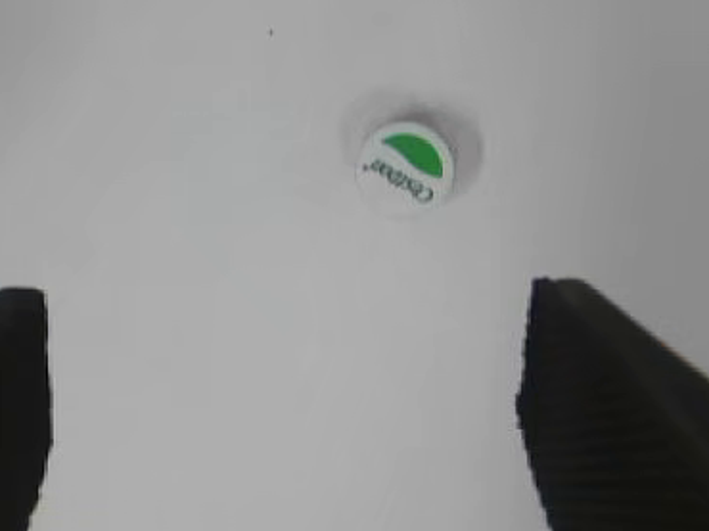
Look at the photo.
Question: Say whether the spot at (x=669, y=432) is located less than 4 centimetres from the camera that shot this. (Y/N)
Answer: N

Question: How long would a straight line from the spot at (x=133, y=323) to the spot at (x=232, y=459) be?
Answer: about 5.7 centimetres

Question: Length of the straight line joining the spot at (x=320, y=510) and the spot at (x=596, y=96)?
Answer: about 16.3 centimetres

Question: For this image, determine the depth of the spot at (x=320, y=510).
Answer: about 32.7 centimetres

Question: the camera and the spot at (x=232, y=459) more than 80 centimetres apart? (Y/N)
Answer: N

